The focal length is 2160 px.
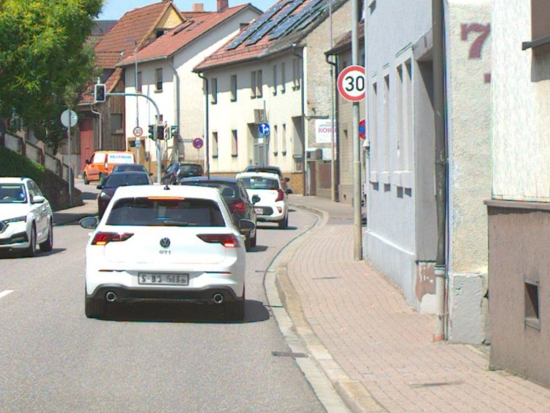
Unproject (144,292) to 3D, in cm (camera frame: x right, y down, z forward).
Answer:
(-135, 89, 2234)

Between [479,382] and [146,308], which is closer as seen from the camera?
[479,382]

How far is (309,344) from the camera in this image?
2078 cm

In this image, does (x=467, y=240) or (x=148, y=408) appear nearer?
(x=148, y=408)

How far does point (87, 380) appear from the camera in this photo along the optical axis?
1648cm

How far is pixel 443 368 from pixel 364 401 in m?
3.14

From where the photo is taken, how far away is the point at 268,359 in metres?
18.9

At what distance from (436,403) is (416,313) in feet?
32.2

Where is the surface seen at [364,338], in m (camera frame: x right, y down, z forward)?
(0.87, 1.28, 21.06)

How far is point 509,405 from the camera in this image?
1387cm

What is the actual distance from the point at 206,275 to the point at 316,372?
15.7 ft

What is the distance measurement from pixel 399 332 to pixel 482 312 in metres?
2.09

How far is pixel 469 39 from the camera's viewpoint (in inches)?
782

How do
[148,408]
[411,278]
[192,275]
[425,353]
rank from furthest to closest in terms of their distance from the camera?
1. [411,278]
2. [192,275]
3. [425,353]
4. [148,408]

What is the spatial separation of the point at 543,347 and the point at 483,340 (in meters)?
4.86

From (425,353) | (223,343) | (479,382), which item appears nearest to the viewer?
(479,382)

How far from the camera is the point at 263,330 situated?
868 inches

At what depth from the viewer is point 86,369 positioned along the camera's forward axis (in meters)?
17.6

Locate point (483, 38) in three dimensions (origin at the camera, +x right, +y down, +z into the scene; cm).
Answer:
(190, -152, 1982)

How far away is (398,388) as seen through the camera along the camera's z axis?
15.6m

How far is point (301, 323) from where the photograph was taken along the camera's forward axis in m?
23.3

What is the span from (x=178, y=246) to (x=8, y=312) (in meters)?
2.71
